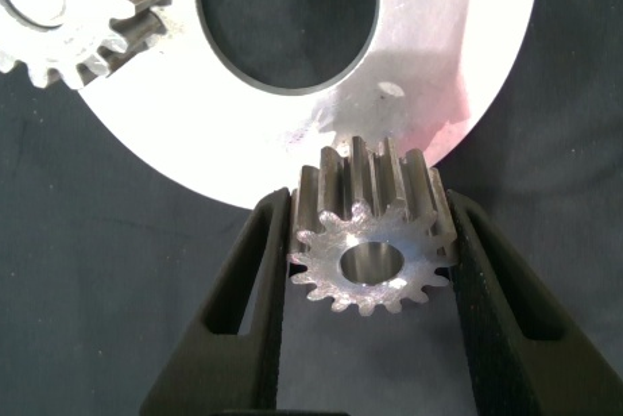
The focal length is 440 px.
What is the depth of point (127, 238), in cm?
17.0
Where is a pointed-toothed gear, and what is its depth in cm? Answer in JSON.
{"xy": [73, 52], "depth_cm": 9.9}
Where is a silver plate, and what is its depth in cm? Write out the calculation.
Location: (225, 131)
Endpoints: (81, 91), (496, 91)
Apparent size = 496 − 81 = 415 px
Real size ≈ 12.7 cm
Depth = focal length × real size ÷ apparent size = 440 × 12.7 ÷ 415 = 13.5 cm
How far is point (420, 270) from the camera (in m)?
0.112
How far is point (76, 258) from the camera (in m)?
0.175
